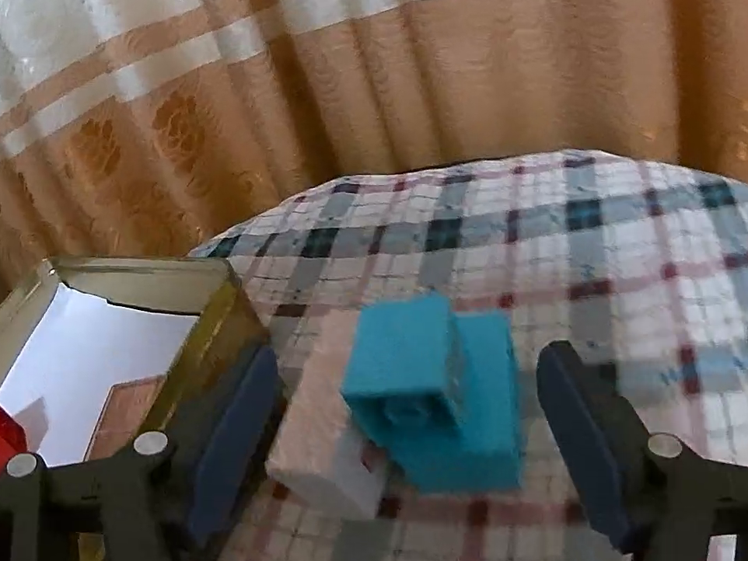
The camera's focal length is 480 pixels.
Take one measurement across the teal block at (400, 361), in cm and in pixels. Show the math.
Physical size ≈ 4.7 cm
Edges: (394, 301), (409, 440)
Apparent size = √((409 − 394)² + (440 − 301)²) = 140 px
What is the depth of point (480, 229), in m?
0.28
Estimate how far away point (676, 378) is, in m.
0.16
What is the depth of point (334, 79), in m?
0.39
